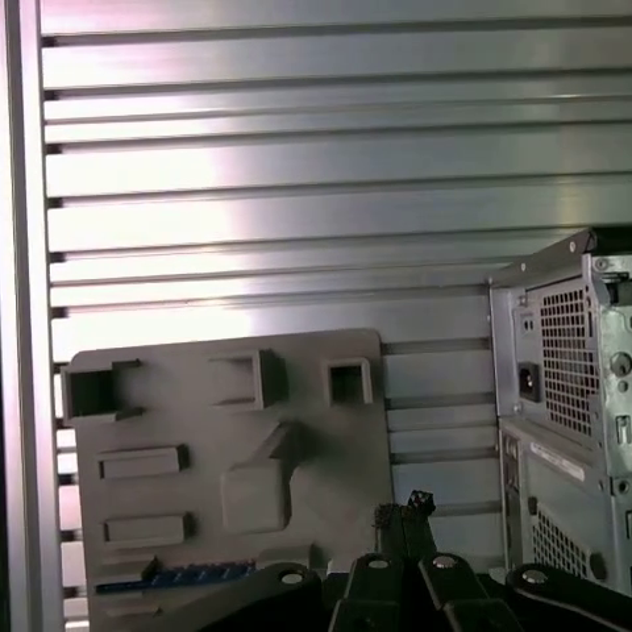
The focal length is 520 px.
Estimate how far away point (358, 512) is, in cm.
36.8
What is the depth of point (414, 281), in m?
0.380
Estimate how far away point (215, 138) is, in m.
0.379
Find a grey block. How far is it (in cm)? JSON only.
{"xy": [125, 464], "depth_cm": 35.4}
